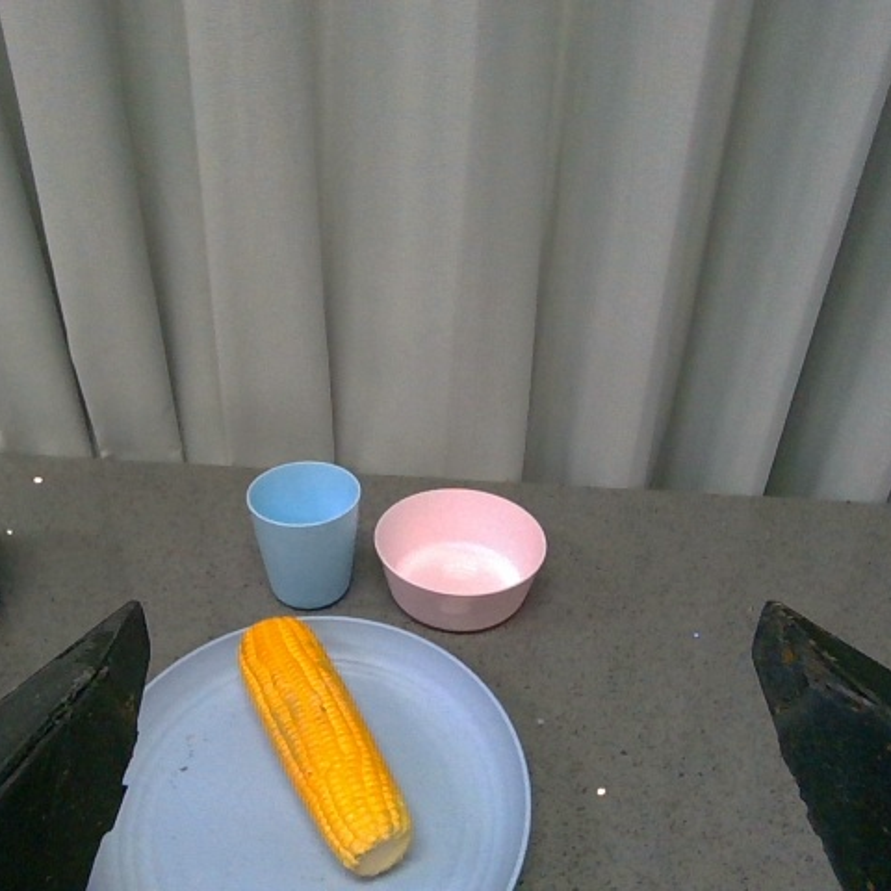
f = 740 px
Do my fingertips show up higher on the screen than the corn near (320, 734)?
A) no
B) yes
B)
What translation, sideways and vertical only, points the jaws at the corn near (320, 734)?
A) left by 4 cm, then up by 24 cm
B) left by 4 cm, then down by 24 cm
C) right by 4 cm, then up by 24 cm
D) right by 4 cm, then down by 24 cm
B)
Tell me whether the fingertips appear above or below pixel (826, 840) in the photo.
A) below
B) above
B)
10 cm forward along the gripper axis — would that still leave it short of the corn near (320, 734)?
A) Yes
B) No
A)
